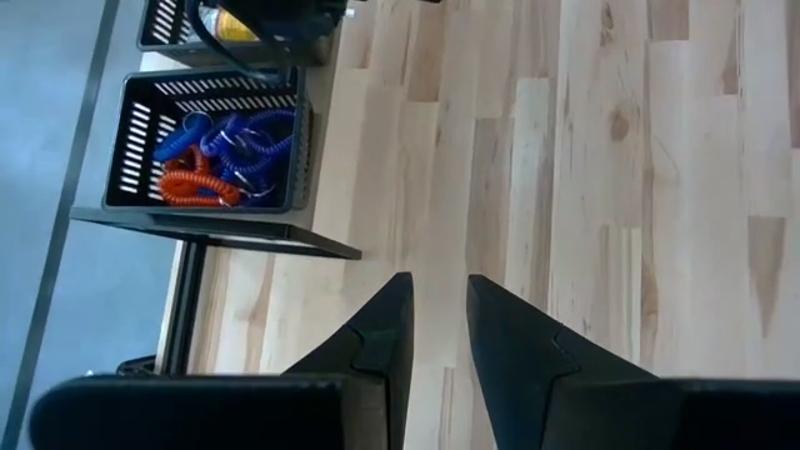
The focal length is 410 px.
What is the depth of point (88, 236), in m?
1.58
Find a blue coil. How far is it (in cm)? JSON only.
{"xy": [198, 123], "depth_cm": 33.4}
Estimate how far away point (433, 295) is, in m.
0.44
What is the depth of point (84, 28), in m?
1.78
